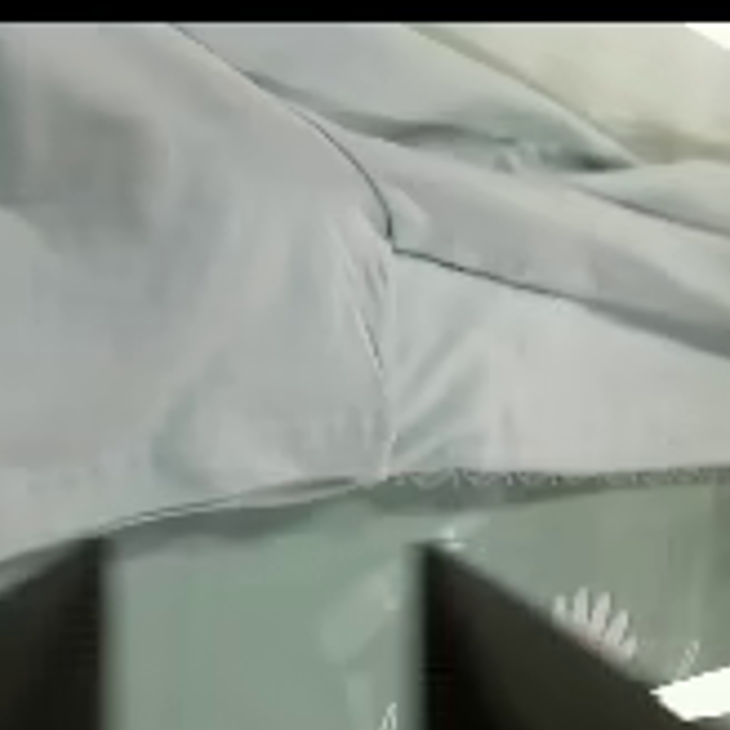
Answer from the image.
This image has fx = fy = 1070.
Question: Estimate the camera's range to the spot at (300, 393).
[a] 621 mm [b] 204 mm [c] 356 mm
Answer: [c]

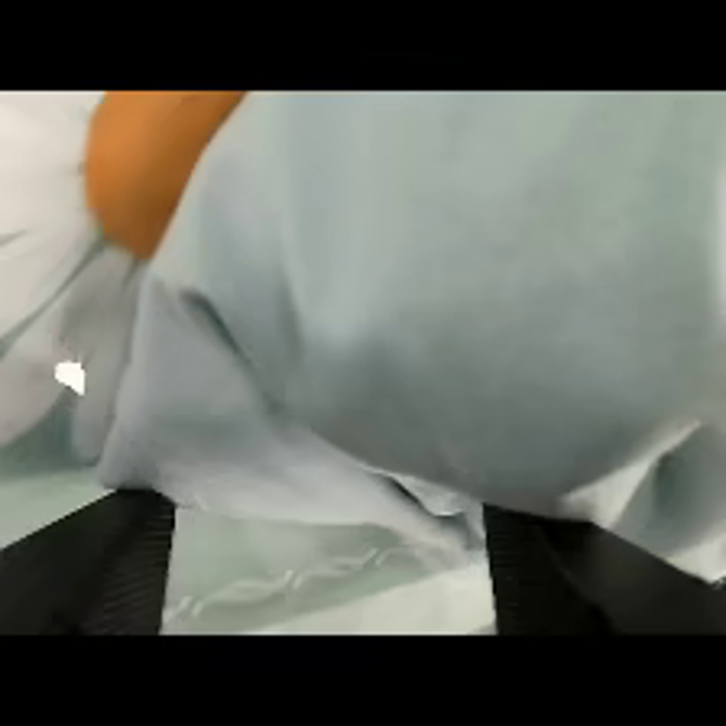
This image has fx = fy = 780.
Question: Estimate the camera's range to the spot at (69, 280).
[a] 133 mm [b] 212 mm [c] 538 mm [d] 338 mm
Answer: [a]

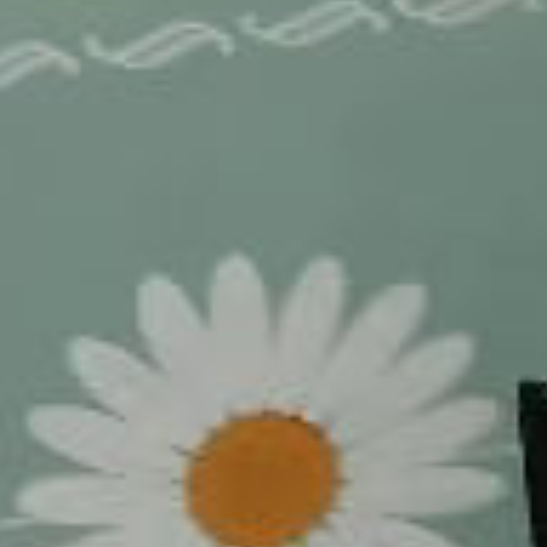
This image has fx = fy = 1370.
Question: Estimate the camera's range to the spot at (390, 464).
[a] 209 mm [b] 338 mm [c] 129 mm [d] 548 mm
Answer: [b]

